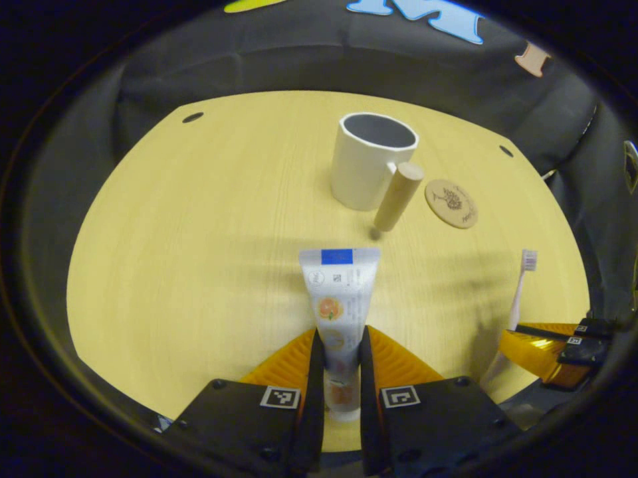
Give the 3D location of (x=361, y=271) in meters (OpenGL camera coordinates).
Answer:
(0.021, -0.018, -0.102)

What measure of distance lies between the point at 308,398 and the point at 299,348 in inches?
1.89

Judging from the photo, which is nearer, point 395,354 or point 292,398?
point 292,398

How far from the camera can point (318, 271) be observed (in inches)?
4.02

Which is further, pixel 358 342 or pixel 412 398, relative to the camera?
pixel 358 342

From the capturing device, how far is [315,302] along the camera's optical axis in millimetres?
102

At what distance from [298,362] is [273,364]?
13 mm

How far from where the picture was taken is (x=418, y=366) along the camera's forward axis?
0.251ft

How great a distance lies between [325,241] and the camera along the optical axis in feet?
0.786

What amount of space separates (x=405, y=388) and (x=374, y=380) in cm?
1.8

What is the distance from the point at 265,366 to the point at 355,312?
57 millimetres

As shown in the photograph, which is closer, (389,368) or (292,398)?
(292,398)

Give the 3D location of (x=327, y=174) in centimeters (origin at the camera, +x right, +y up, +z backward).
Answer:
(1.2, 10.7, -29.7)

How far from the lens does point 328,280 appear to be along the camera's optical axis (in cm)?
10.1

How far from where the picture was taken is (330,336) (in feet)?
0.340

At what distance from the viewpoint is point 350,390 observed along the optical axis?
4.21 inches

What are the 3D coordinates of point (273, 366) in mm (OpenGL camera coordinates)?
(-24, -71, -86)

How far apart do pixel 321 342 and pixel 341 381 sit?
0.119ft

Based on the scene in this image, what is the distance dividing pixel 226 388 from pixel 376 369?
0.223ft

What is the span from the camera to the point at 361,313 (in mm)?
102

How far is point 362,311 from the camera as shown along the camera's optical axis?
0.336 ft
